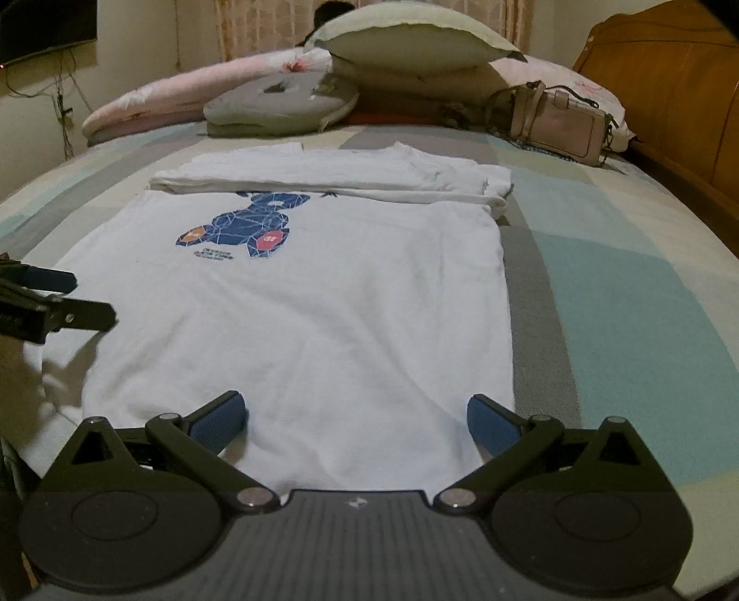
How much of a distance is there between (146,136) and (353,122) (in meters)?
0.68

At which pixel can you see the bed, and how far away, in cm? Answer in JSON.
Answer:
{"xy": [623, 287], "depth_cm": 21.5}

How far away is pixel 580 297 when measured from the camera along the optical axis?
206mm

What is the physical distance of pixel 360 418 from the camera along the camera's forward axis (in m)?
0.14

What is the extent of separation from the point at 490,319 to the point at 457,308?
2.0cm

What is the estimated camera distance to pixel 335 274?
0.22 metres

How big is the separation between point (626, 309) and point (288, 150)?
1.534ft

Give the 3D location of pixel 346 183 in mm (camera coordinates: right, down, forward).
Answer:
(-10, -133, 326)

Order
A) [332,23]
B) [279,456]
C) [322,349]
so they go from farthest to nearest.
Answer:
[332,23]
[322,349]
[279,456]

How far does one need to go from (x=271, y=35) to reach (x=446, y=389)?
2.79 meters

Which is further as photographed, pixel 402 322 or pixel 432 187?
pixel 432 187

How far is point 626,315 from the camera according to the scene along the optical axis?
0.19 meters

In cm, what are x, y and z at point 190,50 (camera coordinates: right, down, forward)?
(-132.4, -212.6, 188.0)

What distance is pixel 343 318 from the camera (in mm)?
187

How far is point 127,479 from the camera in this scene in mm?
52

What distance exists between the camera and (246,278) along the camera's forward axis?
0.22 meters

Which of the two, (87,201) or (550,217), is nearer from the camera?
(550,217)

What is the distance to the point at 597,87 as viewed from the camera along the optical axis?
0.60 m

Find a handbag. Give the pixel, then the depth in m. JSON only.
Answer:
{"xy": [559, 124], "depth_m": 0.527}
